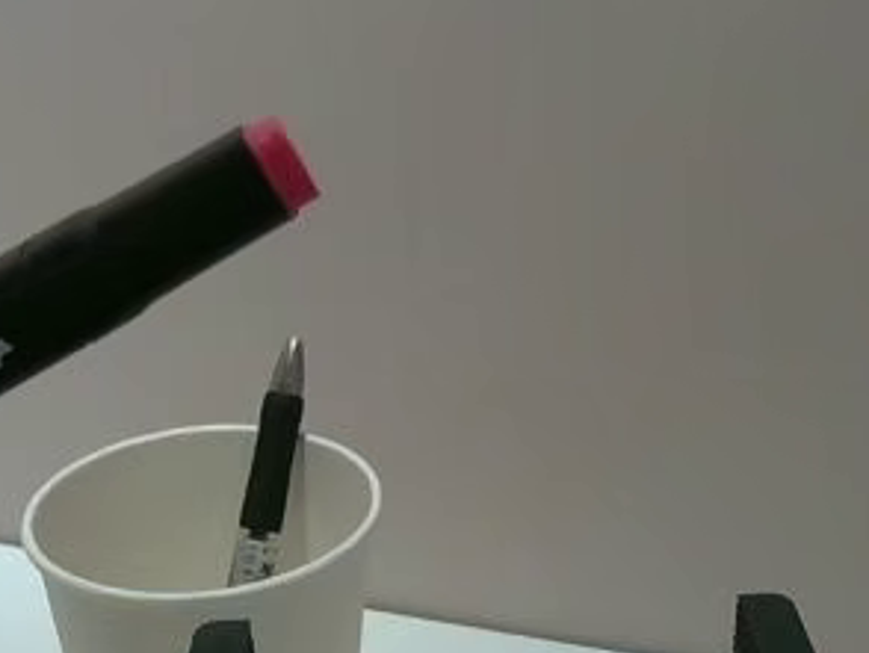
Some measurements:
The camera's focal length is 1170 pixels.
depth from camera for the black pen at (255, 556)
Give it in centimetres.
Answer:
32 cm
